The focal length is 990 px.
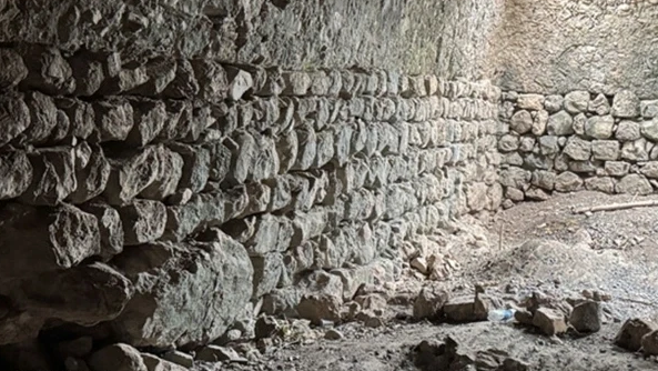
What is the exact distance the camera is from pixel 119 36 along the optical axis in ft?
12.0

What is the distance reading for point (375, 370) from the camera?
169 inches

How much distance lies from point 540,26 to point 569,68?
20.0 inches

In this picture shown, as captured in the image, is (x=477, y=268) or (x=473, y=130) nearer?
(x=477, y=268)

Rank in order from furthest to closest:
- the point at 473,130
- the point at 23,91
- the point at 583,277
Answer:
the point at 473,130 > the point at 583,277 > the point at 23,91

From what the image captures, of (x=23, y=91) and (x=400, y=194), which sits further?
(x=400, y=194)

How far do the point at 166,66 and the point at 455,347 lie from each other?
173 cm

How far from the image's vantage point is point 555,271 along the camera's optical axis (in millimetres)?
6992

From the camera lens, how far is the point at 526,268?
23.0 ft

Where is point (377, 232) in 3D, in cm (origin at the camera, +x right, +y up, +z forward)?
(31, -29, 624)

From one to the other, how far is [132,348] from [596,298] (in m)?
2.98

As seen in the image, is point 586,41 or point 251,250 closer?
point 251,250

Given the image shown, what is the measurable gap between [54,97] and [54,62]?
130 millimetres

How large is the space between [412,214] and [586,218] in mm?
2742

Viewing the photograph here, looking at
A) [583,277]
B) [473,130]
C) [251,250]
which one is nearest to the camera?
[251,250]

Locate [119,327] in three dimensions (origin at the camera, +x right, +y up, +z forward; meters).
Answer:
(-0.82, -0.55, 3.96)

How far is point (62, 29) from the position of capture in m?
3.37

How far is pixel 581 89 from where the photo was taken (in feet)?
31.8

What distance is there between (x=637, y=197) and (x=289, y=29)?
5658 mm

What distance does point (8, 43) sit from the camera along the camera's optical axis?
126 inches

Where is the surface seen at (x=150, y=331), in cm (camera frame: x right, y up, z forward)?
(-71, -58, 402)

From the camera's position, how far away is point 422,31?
694 centimetres

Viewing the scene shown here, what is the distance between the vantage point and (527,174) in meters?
9.85
